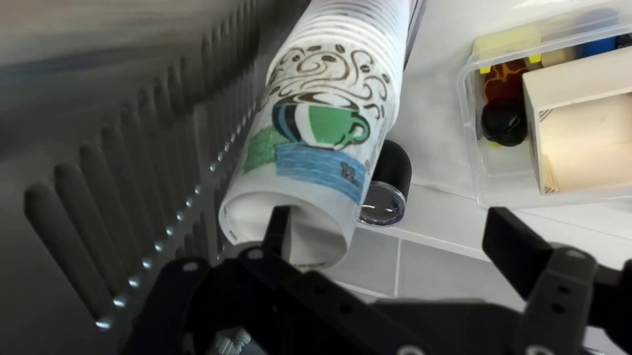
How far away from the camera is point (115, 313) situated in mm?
178

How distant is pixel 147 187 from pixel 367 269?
363 mm

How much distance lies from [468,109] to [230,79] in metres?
0.242

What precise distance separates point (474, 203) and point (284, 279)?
0.544m

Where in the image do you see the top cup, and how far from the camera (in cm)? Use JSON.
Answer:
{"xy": [321, 143], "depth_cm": 16.3}

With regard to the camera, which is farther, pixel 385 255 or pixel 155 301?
pixel 385 255

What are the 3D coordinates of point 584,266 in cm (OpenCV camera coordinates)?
(8.1, 2.6, 11.0)

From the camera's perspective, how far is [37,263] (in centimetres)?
12.0

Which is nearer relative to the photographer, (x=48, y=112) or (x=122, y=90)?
(x=48, y=112)

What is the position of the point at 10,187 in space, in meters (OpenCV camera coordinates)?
(-0.087, 0.002, 0.102)

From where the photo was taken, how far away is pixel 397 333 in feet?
0.243

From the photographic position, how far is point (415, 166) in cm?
56.2

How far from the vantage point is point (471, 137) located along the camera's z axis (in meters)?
0.380

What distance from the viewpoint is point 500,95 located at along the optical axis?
43.3 cm

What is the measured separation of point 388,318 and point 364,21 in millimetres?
196

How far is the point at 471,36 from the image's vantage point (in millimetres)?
418

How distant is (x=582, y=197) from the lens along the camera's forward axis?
40.5 cm

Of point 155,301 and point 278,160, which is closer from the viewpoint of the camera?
point 155,301
